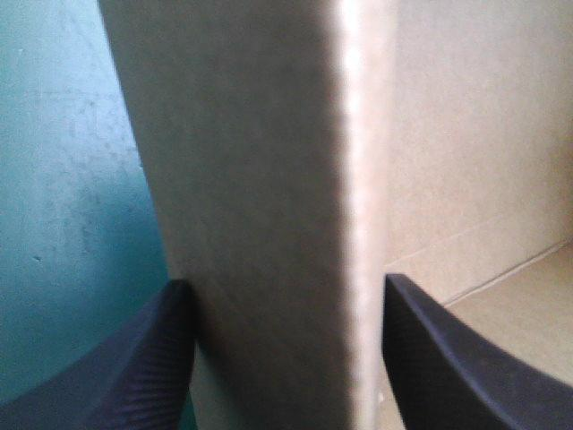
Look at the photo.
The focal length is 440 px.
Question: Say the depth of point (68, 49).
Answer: Roughly 26.1 centimeters from the viewpoint.

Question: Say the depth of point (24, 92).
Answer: Roughly 24.8 centimeters from the viewpoint.

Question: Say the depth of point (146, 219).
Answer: Roughly 26.5 centimeters from the viewpoint.

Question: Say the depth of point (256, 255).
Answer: Roughly 8.9 centimeters from the viewpoint.

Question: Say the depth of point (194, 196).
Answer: Roughly 9.9 centimeters from the viewpoint.

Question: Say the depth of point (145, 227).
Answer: Roughly 26.4 centimeters from the viewpoint.

